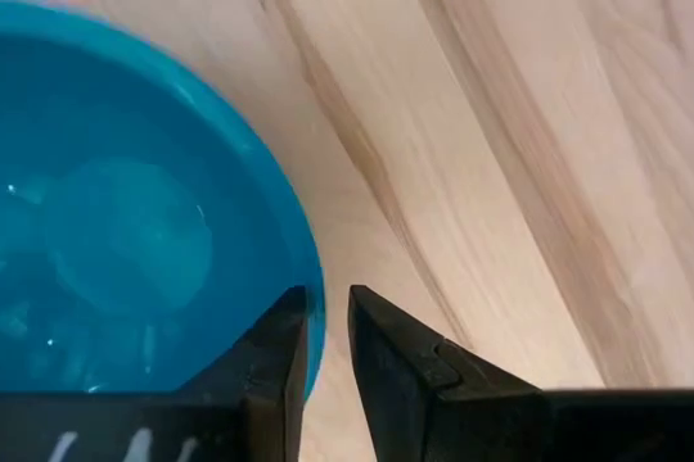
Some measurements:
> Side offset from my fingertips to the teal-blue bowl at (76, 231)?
Looks like 10.0 cm to the left.
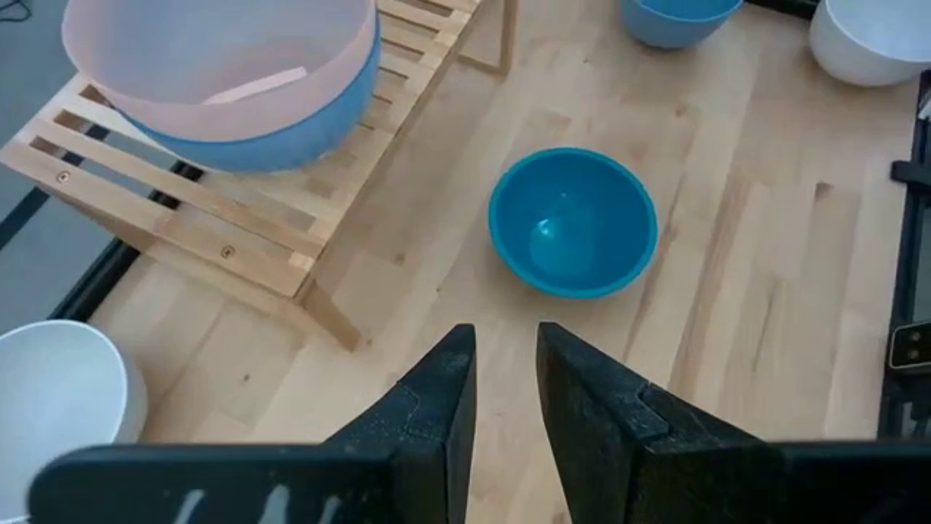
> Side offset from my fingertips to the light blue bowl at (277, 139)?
Looks like 12.1 cm to the left.
